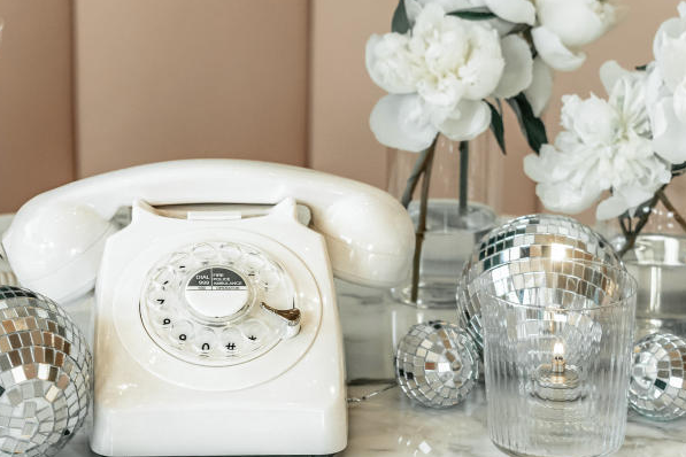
the spot at 13,177 depth estimate	197 centimetres
range to the small mirrored disco ball located at 0,379	118 centimetres
est. distance the ribbed glass candle holder located at 560,365 to the small mirrored disco ball located at 0,379	30 centimetres
